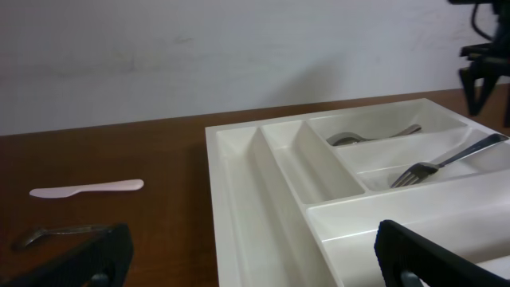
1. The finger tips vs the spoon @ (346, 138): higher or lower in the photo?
lower
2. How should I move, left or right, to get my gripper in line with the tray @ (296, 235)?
right
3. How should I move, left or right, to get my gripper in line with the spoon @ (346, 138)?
right
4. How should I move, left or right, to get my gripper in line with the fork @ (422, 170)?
right
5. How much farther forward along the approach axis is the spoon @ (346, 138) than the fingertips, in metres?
0.350 m
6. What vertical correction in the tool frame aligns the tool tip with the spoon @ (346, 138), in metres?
down 0.122 m
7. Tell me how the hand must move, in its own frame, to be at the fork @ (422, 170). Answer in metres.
right 0.244 m, then down 0.127 m, then forward 0.250 m
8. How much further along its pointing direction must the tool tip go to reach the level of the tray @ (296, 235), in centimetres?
13.2 cm
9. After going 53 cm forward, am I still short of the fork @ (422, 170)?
no
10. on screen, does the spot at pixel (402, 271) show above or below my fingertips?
below
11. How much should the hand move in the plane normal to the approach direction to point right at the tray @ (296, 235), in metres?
right 0.044 m, then down 0.135 m
